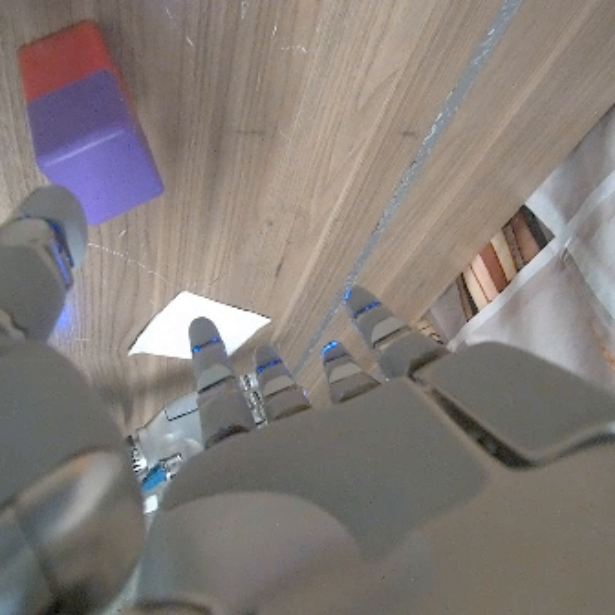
Input: Is the purple block farther from the camera than the paper seen at (x=160, y=341), or is it the other way around?
Output: paper
Input: Find the true width of the purple block. Give it in m.
Output: 0.042
